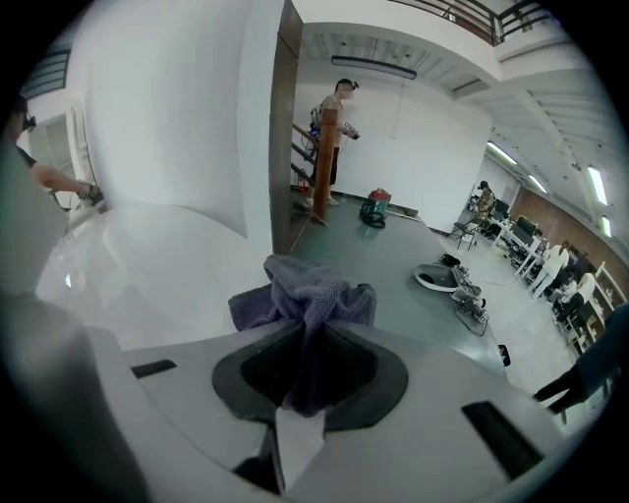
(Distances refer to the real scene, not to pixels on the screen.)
(1) How far are pixel (452, 228) and pixel (445, 230) from each other? A rough figure will do.
Solution: approximately 0.2 meters
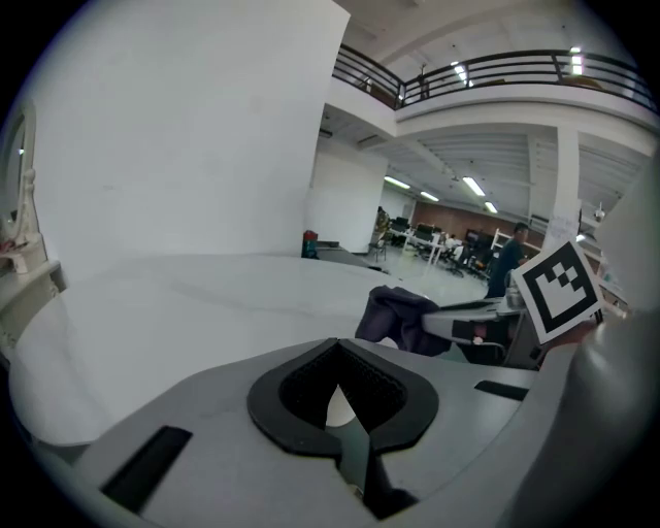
(2) How far are pixel (324, 132) and pixel (365, 169) from each other? A rough figure will do.
Solution: approximately 1.5 meters
